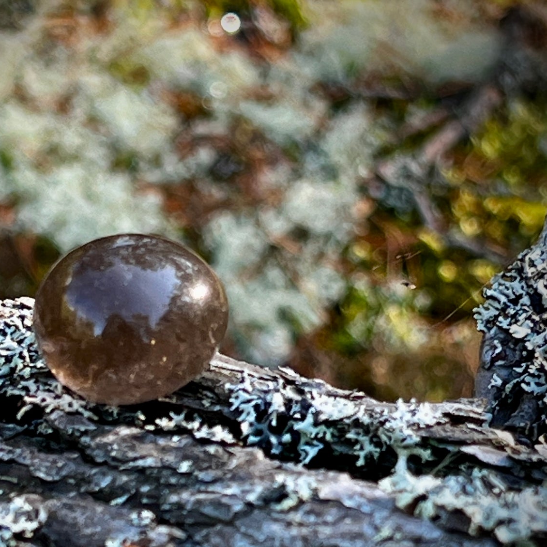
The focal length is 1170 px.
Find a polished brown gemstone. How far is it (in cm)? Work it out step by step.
Position in the image: (129, 318)
Endpoints: (37, 335), (226, 301)
Apparent span = sqrt((226 - 37)^2 + (335 - 301)^2) = 192 px
Real span ≈ 2.5 cm
Distance = focal length * real span / apparent span = 1170 * 2.5 / 192 = 15.2 cm
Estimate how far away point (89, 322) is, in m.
0.151
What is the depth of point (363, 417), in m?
0.146
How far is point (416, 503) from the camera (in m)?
0.131
